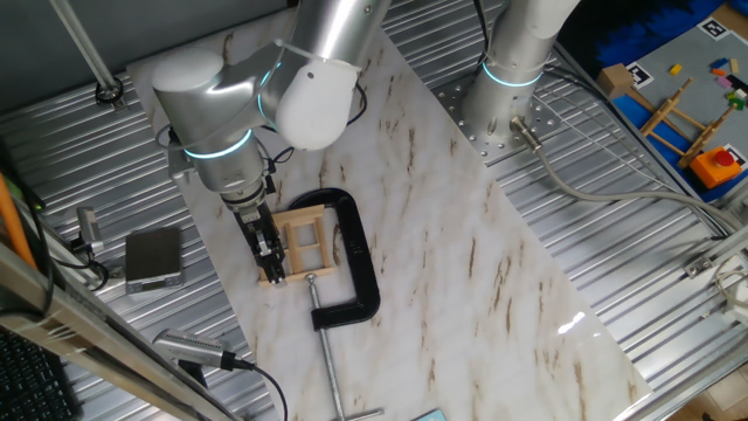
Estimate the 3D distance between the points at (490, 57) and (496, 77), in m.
0.04
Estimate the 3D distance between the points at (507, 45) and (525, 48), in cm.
3.3
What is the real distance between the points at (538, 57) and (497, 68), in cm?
8.0
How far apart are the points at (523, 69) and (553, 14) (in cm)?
13.8
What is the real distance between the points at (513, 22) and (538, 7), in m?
0.08
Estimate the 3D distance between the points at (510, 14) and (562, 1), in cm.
9.6
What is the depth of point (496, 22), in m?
1.01
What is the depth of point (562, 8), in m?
0.91
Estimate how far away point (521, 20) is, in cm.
94.0
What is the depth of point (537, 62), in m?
1.03
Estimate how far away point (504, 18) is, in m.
0.98
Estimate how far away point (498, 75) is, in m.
1.07
